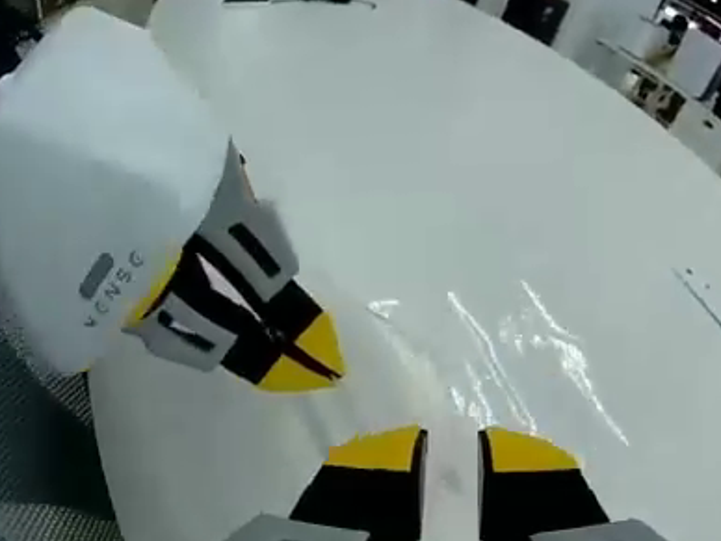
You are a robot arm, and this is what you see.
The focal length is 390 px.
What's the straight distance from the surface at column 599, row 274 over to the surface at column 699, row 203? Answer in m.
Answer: 0.437 metres
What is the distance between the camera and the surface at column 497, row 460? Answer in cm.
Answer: 8.3 centimetres
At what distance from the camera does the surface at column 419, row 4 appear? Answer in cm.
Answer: 103.9 centimetres
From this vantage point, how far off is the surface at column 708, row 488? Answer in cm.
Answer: 18.7 centimetres
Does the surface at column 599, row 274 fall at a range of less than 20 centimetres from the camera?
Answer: No
